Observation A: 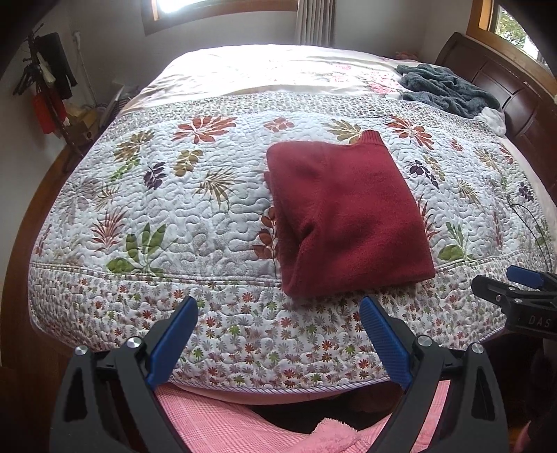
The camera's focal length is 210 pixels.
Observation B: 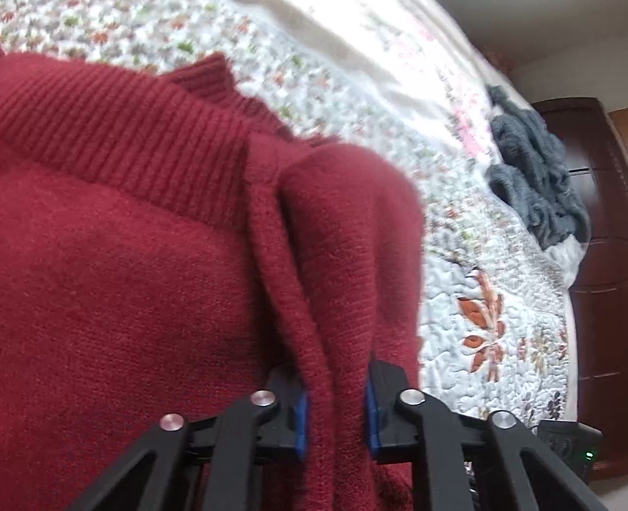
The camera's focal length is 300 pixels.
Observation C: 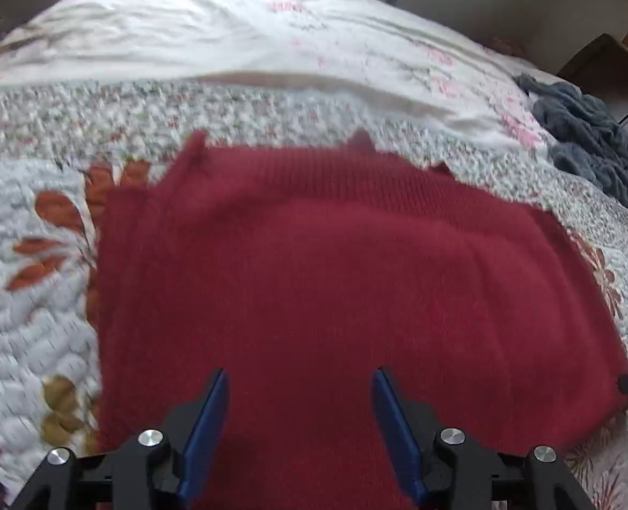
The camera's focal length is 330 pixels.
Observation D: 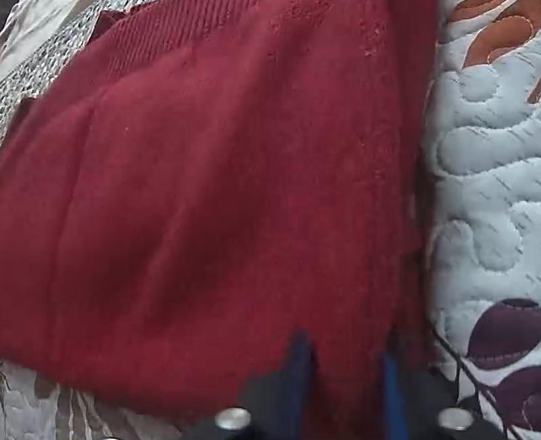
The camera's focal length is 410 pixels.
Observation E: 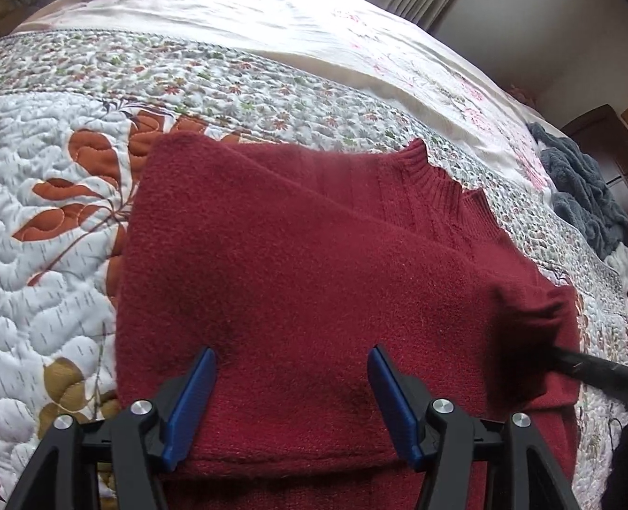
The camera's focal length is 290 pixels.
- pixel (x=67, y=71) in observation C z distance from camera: 0.309 m
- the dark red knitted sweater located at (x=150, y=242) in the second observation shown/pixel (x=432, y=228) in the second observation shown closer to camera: The dark red knitted sweater located at (x=150, y=242) in the second observation shown
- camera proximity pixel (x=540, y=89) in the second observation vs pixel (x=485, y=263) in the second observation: Pixel (x=485, y=263) in the second observation
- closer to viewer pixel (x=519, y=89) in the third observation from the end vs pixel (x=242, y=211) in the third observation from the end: Pixel (x=242, y=211) in the third observation from the end
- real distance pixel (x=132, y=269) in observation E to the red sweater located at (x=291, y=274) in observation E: 0.074 m
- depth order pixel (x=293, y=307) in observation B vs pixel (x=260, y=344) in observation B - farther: Pixel (x=260, y=344) in observation B
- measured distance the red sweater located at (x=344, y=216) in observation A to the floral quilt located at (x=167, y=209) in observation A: 0.288 m
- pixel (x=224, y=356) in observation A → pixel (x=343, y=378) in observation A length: 0.159 m
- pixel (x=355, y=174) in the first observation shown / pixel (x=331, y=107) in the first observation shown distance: 0.386 m
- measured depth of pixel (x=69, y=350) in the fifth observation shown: 0.085 m
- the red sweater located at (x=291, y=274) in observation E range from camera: 0.138 m
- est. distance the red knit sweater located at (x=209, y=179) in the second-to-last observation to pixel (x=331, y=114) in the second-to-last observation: 0.064 m
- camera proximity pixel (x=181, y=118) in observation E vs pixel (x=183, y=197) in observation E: Pixel (x=183, y=197) in observation E
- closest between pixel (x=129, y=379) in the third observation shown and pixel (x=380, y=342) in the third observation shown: Pixel (x=129, y=379) in the third observation shown
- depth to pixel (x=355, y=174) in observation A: 0.335 m
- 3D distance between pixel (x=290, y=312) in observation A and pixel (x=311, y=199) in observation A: 0.153 m
